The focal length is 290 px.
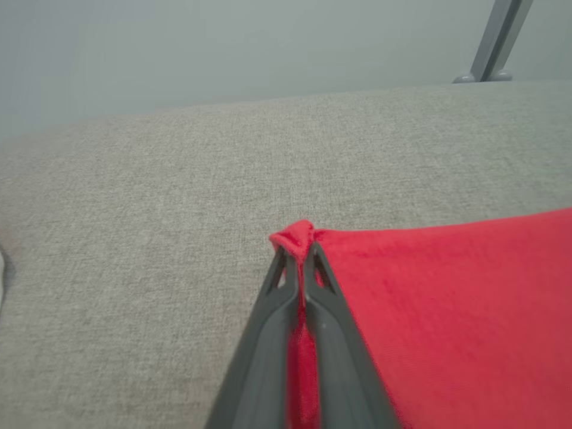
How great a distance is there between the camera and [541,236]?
123mm

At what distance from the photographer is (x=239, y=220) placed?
0.15 metres

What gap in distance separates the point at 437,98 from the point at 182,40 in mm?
362

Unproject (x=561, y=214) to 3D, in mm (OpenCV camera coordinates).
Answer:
(132, 0, 129)

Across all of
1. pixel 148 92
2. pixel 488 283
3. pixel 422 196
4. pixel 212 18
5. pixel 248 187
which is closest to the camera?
pixel 488 283

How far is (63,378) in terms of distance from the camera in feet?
0.37

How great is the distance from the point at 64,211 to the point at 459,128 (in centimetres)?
24.9

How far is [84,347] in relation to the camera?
0.12 metres

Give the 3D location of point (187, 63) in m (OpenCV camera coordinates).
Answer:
(-0.148, -0.226, 0.439)

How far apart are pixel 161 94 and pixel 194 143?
33.5cm

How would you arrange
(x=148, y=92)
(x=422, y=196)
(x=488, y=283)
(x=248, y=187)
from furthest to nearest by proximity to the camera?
(x=148, y=92) > (x=248, y=187) > (x=422, y=196) > (x=488, y=283)

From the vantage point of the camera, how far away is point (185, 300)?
12.7cm

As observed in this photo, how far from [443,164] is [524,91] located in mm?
128

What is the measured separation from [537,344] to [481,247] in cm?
4.2

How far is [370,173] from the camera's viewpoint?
0.539 feet

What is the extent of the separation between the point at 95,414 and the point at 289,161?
5.70 inches

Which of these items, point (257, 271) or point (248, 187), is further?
point (248, 187)

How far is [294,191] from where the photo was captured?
16.2 cm

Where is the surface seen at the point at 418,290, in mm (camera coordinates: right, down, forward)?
(53, 31, 116)

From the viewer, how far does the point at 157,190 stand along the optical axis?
17.7 centimetres

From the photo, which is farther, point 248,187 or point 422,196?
point 248,187

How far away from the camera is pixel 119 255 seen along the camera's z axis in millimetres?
148
